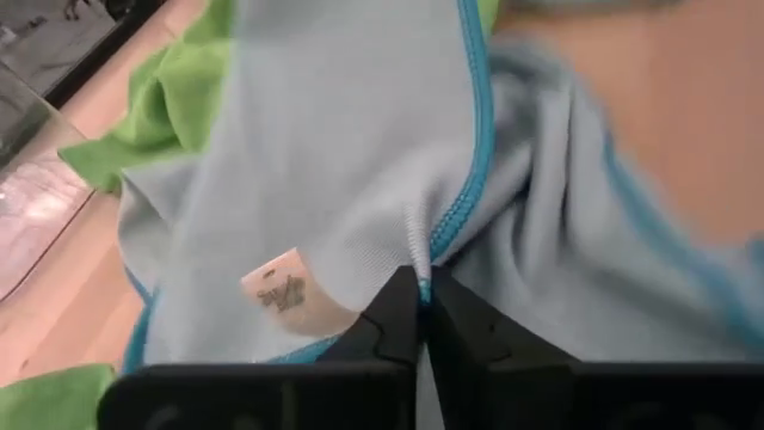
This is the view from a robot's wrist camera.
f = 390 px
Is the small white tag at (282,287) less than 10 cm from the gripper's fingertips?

Yep

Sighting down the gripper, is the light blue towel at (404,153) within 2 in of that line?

Yep

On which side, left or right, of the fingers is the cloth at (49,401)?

left

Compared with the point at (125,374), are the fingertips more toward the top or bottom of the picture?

Top

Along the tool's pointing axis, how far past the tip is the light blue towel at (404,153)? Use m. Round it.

0.06

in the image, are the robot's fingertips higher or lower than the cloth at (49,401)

Higher

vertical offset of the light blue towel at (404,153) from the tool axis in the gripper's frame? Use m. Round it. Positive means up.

0.03

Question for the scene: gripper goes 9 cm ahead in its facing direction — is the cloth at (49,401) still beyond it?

Nope

